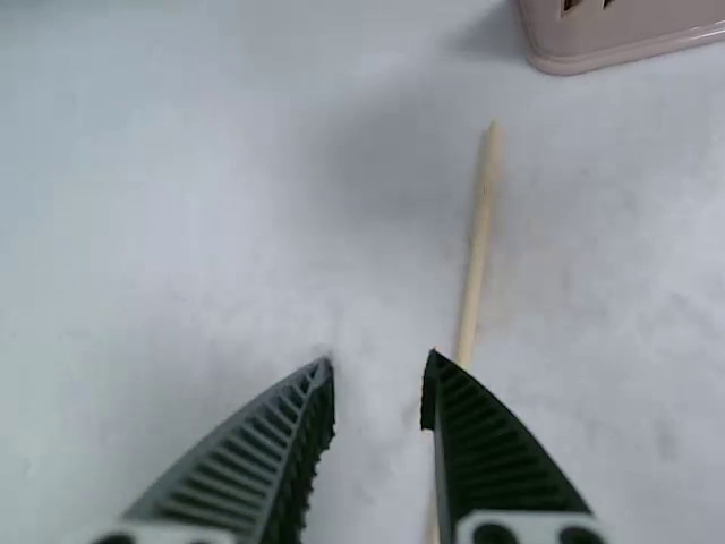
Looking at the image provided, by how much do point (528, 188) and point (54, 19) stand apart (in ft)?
0.892

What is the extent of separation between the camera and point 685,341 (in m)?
0.162

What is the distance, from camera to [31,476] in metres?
0.194

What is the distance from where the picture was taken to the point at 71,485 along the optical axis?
0.622 feet

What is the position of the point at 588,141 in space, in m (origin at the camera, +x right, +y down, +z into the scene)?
(0.087, -0.046, 0.189)

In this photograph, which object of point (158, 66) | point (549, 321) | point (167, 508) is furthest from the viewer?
point (158, 66)

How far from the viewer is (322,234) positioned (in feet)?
0.660

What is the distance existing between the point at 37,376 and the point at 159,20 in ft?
0.589

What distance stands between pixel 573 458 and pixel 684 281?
6.8 cm

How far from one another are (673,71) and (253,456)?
0.652 ft

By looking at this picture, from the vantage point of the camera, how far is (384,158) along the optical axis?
206 millimetres

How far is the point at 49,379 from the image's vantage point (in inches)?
8.15

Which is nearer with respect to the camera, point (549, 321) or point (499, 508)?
point (499, 508)

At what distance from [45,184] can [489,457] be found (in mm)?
240

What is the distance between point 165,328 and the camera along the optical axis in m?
0.203

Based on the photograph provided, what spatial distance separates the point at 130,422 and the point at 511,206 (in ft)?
0.529

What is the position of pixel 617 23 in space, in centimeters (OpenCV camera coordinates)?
(9.7, -8.8, 18.8)

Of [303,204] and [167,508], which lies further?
[303,204]

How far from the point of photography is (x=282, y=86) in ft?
0.752

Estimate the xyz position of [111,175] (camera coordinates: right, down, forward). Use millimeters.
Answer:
(-110, -42, 237)

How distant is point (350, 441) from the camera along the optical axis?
17.3 centimetres

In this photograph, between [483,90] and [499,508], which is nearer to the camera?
[499,508]

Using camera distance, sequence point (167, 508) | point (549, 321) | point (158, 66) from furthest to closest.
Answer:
1. point (158, 66)
2. point (549, 321)
3. point (167, 508)
